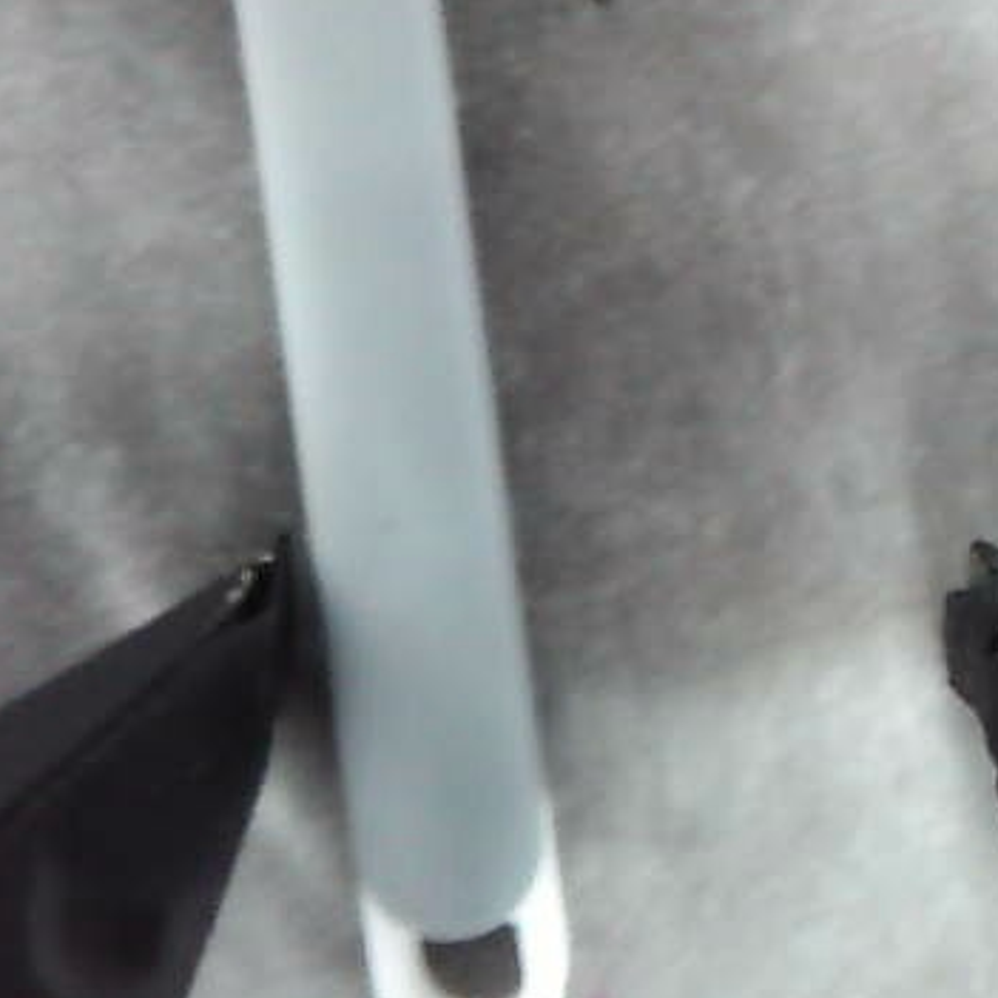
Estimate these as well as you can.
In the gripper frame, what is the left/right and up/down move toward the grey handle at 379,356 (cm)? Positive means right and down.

-2.4, -2.5

